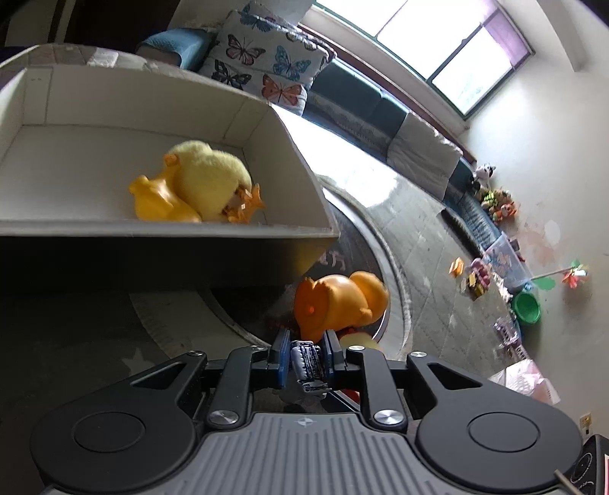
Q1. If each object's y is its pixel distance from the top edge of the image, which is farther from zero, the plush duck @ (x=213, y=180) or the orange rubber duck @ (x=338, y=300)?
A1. the orange rubber duck

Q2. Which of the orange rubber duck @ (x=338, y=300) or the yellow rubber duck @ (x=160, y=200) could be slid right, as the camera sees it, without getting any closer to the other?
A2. the orange rubber duck

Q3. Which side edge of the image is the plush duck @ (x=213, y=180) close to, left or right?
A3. left

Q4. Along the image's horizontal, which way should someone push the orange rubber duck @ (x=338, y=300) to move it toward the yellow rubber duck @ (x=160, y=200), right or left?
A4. left

